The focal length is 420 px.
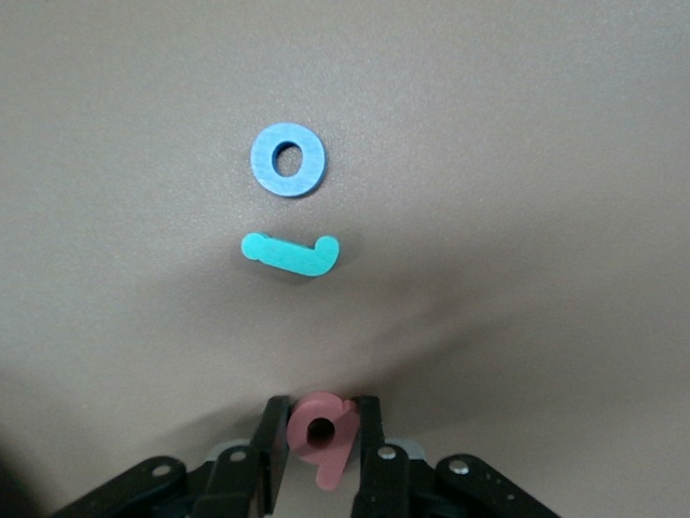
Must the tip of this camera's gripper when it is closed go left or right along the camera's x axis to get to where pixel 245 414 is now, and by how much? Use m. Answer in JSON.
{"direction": "left", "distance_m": 0.028}

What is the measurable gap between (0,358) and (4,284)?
0.028 meters

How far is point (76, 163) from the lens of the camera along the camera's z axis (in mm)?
146

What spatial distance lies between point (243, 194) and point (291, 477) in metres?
0.108

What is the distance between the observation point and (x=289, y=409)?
0.154 meters

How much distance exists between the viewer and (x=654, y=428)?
16.0cm

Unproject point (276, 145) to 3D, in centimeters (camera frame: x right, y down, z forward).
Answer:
(-2.4, -4.0, 14.1)

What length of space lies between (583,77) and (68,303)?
0.665 feet

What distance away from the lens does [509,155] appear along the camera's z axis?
0.490 feet

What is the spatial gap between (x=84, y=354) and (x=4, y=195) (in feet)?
0.206

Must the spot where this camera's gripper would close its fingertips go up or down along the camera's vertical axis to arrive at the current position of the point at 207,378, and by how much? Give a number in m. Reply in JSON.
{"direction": "up", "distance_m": 0.020}

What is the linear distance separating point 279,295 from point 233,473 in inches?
2.43

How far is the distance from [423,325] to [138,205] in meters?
0.111

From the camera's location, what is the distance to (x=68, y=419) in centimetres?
15.5

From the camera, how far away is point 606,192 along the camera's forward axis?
15.1cm

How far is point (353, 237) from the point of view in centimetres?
15.1

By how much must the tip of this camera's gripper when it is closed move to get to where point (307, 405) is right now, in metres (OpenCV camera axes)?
(-0.004, -0.011, -0.013)

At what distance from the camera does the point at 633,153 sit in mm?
150

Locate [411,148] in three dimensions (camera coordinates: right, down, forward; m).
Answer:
(0.022, -0.041, 0.148)

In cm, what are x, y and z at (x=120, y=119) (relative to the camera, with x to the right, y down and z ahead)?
(-8.0, -5.0, 14.5)

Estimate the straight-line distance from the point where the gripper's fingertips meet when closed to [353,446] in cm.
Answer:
1.6

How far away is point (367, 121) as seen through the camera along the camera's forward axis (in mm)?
147
